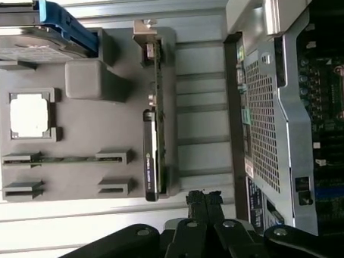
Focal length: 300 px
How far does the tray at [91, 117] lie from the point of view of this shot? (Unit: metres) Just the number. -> 0.371
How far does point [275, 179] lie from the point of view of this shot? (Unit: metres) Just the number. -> 0.241
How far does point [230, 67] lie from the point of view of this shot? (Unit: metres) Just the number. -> 0.347
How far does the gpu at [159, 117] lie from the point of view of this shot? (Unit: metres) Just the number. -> 0.300
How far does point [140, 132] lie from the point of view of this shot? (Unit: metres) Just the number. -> 0.371
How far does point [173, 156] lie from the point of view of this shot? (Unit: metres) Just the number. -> 0.369
